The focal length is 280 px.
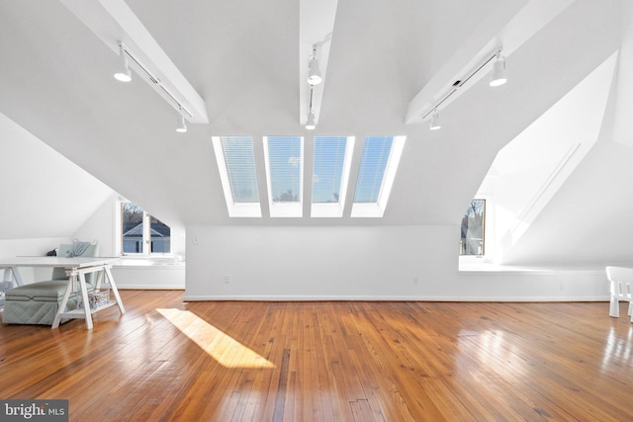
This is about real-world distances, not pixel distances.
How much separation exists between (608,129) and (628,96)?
42 cm

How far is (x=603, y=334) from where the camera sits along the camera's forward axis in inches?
136

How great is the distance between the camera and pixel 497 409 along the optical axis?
2.02 m

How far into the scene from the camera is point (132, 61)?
6.70 feet

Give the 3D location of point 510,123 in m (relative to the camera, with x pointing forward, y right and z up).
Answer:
(3.20, 2.22, 1.00)

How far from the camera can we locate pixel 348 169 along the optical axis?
3.99 m

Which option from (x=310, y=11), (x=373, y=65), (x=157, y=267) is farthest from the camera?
(x=157, y=267)

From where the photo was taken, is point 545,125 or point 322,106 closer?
point 322,106

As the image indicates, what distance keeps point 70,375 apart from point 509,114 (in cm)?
497

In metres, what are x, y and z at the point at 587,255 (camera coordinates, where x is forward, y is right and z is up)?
(5.16, 4.99, -0.82)

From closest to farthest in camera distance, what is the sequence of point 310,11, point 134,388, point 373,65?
point 310,11 < point 134,388 < point 373,65

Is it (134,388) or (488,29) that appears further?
(134,388)

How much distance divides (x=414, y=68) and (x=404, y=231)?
2.82 m

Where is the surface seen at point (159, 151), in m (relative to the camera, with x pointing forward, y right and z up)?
(3.57, -1.99, 0.75)

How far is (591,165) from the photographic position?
3.62 m

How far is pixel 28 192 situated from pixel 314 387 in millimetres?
5223

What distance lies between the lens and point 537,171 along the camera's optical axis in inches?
169

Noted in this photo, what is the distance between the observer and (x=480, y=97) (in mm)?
2904

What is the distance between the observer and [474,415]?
1.95m

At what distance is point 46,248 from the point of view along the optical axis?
5492 millimetres

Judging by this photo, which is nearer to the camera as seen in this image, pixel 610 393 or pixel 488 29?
pixel 488 29

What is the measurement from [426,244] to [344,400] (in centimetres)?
333

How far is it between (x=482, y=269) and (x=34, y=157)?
727 cm
